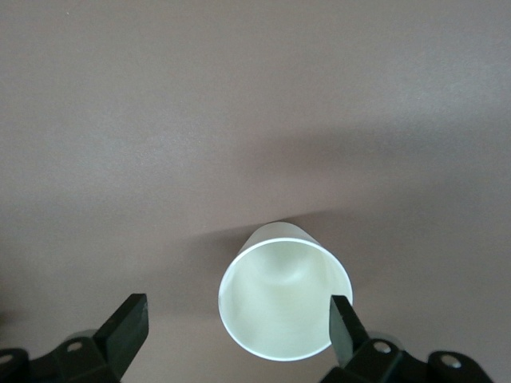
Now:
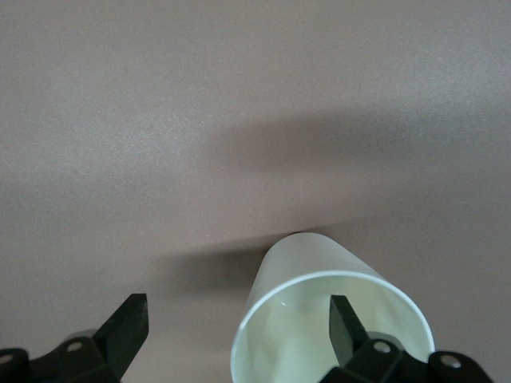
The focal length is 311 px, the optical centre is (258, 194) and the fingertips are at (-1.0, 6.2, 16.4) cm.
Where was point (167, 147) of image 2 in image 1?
[173, 160]
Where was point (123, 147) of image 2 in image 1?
[140, 161]
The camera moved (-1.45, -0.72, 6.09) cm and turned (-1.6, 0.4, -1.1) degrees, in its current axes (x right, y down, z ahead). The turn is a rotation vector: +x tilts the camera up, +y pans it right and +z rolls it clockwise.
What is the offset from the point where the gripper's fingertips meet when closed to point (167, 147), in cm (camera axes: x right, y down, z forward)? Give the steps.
Same point in image 1: (173, 160)
Lens distortion: small
Corrected for the turn = (173, 160) rotated by (1.6, -0.4, 1.1) degrees = (171, 149)
Disparity in x = 171 - 167 = 4 px, too small to triangulate
Estimated depth ≈ 18.4 cm
Right of the camera = (x - centre x) · depth / focal length = (167 - 258) · 18.4 / 311 = -5.4 cm
Down from the camera = (y - centre y) · depth / focal length = (147 - 194) · 18.4 / 311 = -2.8 cm
From the fingertips = (right, down, depth) - fingertips = (-5.4, -2.8, 18.4) - (-1.0, 6.2, 16.4) = (-4.4, -9.0, 2.0) cm
Is that point where the fingertips would close? no
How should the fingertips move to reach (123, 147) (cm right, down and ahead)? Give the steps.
Same point in image 1: (140, 161)
Lens distortion: small
Corrected for the turn = (140, 161) rotated by (1.6, -0.4, 1.1) degrees = (138, 150)
Disparity in x = 138 - 123 = 15 px
Pixels from centre = 138 - 258 = -120 px
Depth = (focal length · move right - pixels from centre · move ahead) / disparity = (311 · (-1.45) - (-120) · 6.09) / 15 = (-450.95 - (-730.8)) / 15 = 279.85 / 15 = 18.7 cm
Right of the camera = (x - centre x) · depth / focal length = (123 - 258) · 18.7 / 311 = -8.1 cm
Down from the camera = (y - centre y) · depth / focal length = (147 - 194) · 18.7 / 311 = -2.8 cm
From the fingertips = (right, down, depth) - fingertips = (-8.1, -2.8, 18.7) - (-1.0, 6.2, 16.4) = (-7.1, -9.0, 2.3) cm
Is that point where the fingertips would close? no
